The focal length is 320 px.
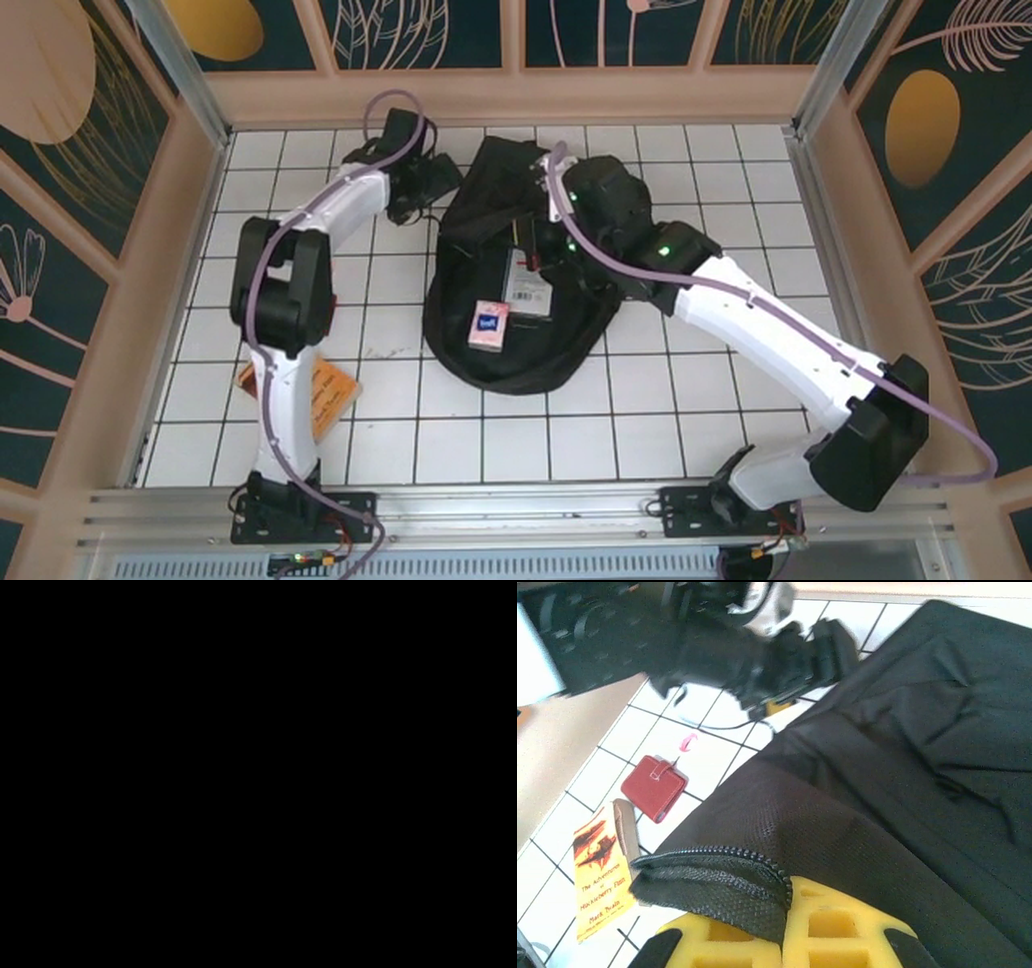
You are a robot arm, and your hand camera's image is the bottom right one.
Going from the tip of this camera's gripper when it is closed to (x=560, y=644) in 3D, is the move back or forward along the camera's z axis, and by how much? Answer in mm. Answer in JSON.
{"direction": "forward", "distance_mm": 70}

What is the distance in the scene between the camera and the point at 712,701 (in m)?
0.540

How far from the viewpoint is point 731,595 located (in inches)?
8.70

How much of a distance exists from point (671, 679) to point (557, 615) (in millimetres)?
73

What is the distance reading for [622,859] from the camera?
428mm

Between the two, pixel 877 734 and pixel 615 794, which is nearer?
pixel 877 734

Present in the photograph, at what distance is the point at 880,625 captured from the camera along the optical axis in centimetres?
47.5

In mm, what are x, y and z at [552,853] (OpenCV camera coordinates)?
(-373, 126, 527)

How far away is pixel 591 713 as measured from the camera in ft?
2.028

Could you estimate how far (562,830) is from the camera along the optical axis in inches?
21.36

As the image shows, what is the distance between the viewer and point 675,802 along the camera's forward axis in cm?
47.2

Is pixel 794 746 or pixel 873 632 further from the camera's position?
pixel 873 632

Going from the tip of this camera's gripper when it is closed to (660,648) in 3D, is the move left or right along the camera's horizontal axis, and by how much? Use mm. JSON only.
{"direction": "left", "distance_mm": 73}

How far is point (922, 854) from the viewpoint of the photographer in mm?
273

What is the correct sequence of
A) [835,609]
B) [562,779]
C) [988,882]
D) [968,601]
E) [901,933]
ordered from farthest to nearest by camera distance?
[562,779] → [835,609] → [968,601] → [988,882] → [901,933]

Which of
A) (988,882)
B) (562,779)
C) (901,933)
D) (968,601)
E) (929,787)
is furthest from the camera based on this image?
(562,779)

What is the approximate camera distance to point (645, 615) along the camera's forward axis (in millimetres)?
181

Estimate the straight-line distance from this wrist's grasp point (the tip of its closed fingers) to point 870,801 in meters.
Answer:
0.225

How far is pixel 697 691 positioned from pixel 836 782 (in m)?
0.360

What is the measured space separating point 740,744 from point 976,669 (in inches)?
12.05

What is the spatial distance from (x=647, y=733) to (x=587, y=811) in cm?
16.9

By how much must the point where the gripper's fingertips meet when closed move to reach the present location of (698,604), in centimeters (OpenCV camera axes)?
(-5.3, -15.1, 11.9)

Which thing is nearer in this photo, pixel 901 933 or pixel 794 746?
pixel 901 933

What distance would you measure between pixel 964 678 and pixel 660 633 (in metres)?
0.290

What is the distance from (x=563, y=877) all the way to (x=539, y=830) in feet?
0.424

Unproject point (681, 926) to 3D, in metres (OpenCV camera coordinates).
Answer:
(-0.019, 0.031, 0.065)

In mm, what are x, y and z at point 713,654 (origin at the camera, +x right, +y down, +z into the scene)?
(-44, -89, 229)
